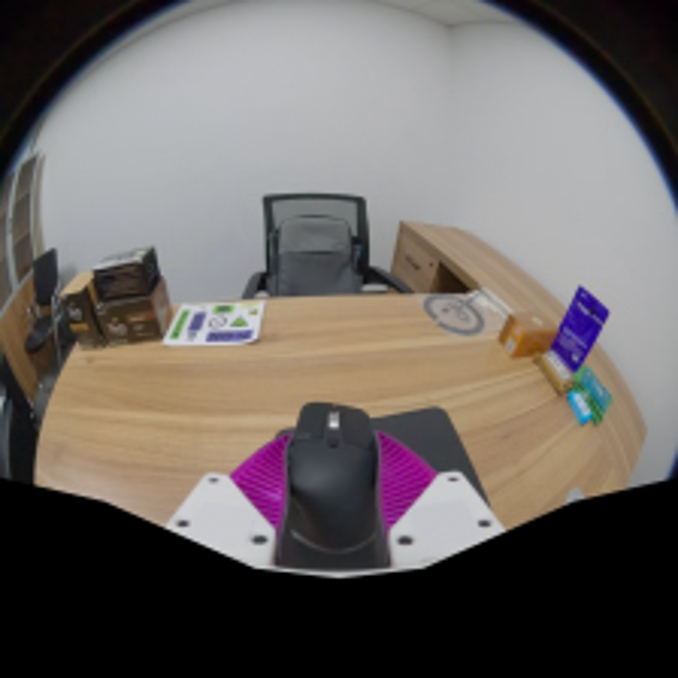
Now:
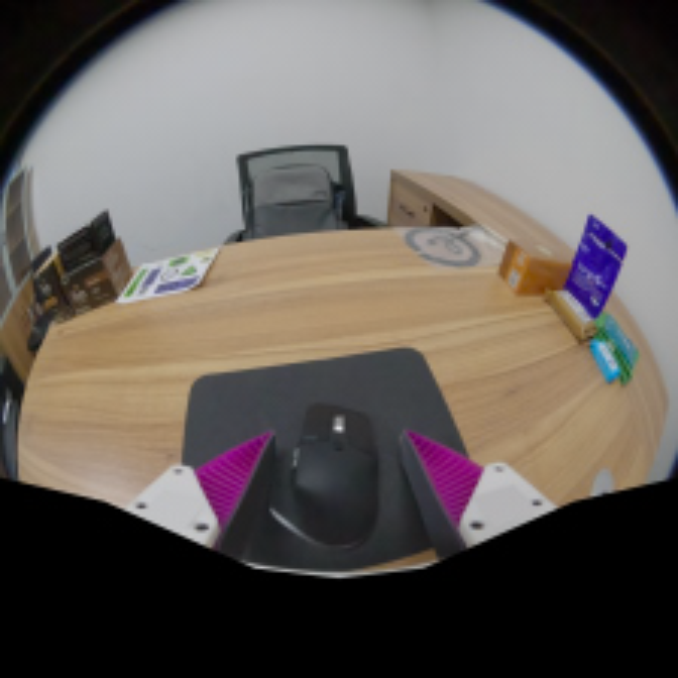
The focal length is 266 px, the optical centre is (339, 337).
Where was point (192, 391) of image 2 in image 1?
[276, 441]
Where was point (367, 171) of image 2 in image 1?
[375, 217]
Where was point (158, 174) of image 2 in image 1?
[174, 196]
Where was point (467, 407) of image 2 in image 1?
[477, 448]
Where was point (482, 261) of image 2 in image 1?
[485, 328]
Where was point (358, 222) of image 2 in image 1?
[371, 273]
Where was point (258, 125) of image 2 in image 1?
[277, 161]
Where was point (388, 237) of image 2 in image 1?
[411, 304]
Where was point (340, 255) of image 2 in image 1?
[375, 322]
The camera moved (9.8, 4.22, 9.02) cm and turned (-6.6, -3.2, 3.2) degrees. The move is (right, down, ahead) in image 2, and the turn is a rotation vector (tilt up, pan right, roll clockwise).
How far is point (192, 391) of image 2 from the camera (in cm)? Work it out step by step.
Match in image 1: (276, 441)
Lens distortion: too large to triangulate
Depth ≈ 24.3 cm
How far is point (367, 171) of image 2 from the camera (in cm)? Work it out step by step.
Match in image 1: (375, 217)
Lens distortion: too large to triangulate
Depth ≈ 135.2 cm
